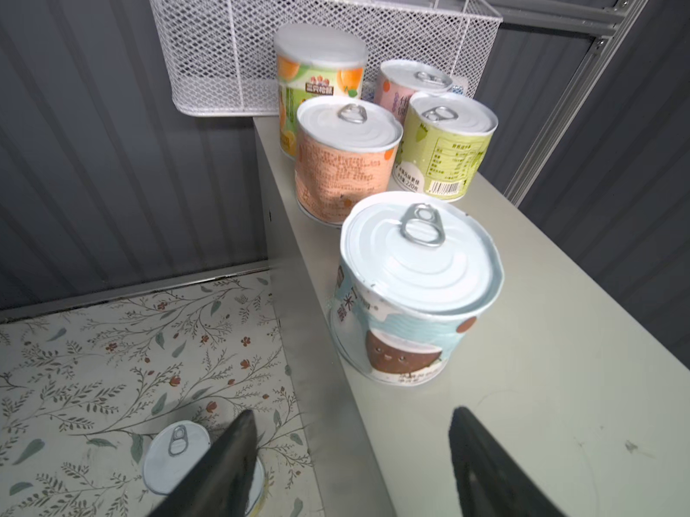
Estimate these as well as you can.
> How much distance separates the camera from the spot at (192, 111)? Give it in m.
0.31 m
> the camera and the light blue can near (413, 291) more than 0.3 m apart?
no
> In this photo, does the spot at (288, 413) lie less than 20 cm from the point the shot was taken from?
no
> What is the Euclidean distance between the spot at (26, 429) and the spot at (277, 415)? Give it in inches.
13 in
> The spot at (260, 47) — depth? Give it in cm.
29 cm
